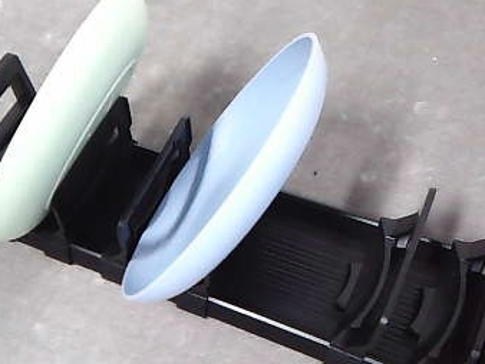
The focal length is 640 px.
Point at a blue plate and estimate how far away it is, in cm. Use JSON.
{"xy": [237, 187], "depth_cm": 31.1}
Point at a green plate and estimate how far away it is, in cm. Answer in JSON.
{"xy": [66, 106], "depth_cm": 33.4}
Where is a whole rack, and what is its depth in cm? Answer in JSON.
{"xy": [309, 274], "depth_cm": 46.2}
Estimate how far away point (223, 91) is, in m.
0.56
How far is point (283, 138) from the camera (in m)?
0.31
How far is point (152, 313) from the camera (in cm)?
47.0
